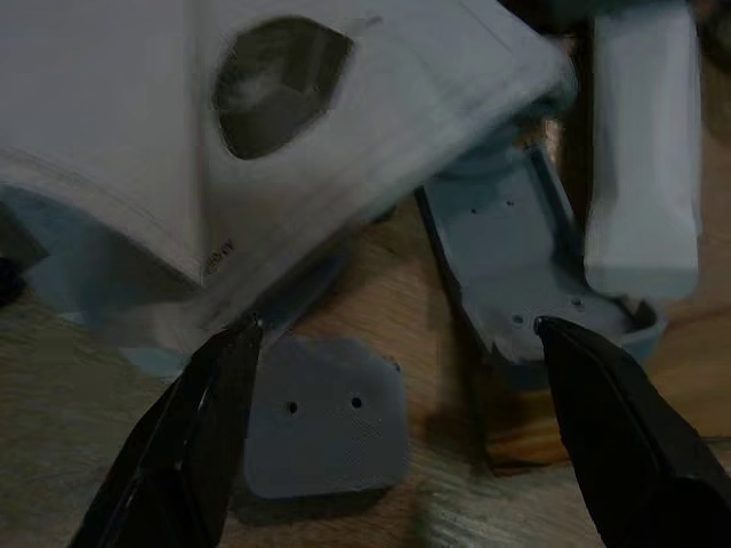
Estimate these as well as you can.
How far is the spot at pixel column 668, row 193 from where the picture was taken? Approximately 14.6 cm.
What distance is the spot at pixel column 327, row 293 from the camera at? Roughly 16.3 cm.
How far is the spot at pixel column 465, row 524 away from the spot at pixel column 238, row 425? Best guess: 9.3 cm.
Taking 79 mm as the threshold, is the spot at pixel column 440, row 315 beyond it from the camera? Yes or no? yes
